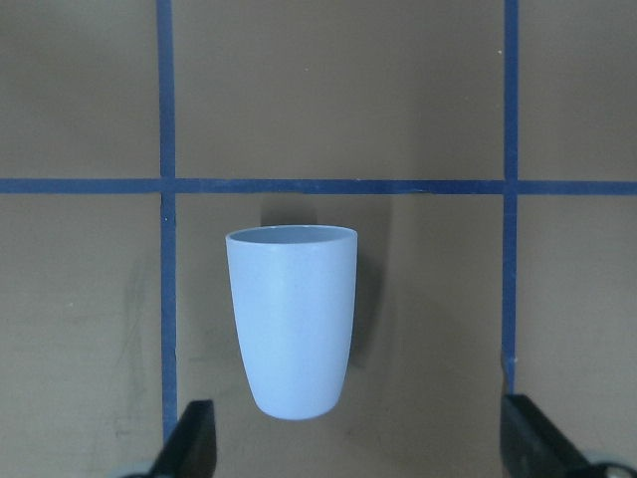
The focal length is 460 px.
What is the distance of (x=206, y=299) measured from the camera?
0.316m

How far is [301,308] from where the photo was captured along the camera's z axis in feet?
0.825

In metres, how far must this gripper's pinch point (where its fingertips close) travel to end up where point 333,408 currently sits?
0.175

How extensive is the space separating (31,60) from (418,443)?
371 mm

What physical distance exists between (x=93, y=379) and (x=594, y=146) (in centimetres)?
38.3

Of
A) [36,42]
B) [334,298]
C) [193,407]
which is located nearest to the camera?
[193,407]

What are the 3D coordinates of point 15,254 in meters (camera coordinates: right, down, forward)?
(-0.204, 0.009, 0.309)

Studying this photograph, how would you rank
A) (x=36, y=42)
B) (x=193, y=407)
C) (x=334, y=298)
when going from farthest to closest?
(x=36, y=42) → (x=334, y=298) → (x=193, y=407)

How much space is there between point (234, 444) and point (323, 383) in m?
0.104

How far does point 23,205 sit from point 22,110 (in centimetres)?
6.3

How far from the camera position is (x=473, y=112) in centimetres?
31.7

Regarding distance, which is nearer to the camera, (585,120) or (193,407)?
(193,407)

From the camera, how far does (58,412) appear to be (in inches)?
12.43

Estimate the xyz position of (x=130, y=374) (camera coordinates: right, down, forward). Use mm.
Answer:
(-129, 92, 317)

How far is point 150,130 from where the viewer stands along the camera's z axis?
308 millimetres

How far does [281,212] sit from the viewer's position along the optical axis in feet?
1.034

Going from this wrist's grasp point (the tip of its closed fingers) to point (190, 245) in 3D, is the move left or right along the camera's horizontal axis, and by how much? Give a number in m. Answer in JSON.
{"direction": "left", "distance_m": 0.100}

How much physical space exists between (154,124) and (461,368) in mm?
269

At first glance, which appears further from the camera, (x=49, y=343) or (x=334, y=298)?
(x=49, y=343)

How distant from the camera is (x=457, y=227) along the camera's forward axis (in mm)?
321

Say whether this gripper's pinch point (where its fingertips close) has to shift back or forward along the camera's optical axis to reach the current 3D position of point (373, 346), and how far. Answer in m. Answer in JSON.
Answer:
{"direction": "forward", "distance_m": 0.163}

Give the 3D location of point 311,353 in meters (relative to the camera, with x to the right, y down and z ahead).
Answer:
(-0.005, 0.063, 0.258)

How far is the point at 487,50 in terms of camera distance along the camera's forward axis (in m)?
0.315

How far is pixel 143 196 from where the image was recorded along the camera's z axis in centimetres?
31.0

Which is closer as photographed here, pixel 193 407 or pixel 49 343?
pixel 193 407

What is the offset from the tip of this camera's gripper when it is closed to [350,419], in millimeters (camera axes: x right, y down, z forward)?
(10, 68, 165)

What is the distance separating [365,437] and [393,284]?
4.36 inches
